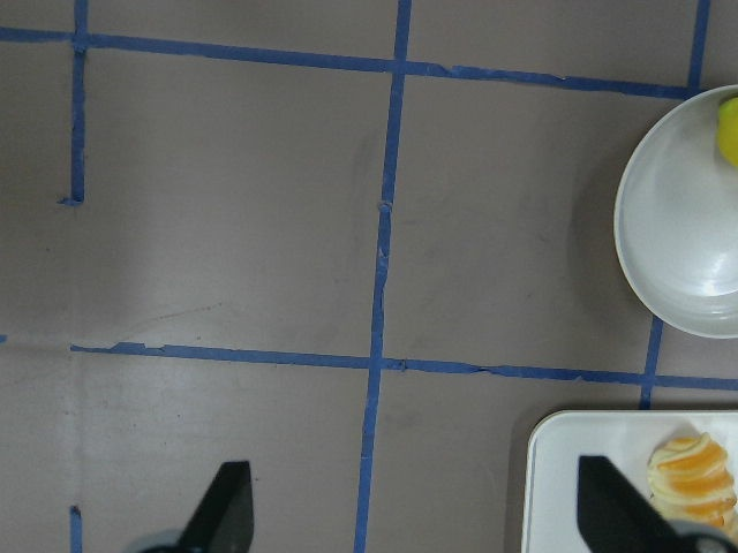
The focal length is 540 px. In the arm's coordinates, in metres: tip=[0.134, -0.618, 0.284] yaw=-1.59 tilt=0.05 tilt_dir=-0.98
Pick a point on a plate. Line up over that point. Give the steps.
Plate: at (677, 192)
Where the gripper would land: (371, 318)
Offset right in the picture ≈ 0.252 m
Offset up in the picture ≈ 0.099 m
Picture right, in the arm's axes = (cos(yaw), sin(yaw)) = (cos(-1.59), sin(-1.59)) = (-0.019, -1.000)
Picture up, in the arm's axes = (-sin(yaw), cos(yaw)) = (1.000, -0.019)
Move = offset right * picture right + offset up * picture up = 0.252 * (-0.019, -1.000) + 0.099 * (1.000, -0.019) = (0.094, -0.254) m
Goal = tip + move = (0.134, -0.618) + (0.094, -0.254) = (0.228, -0.872) m
Length of the move = sqrt(0.094^2 + (-0.254)^2) = 0.271 m
Lined up already (within 0.02 m)? 0.271 >= 0.02, so no
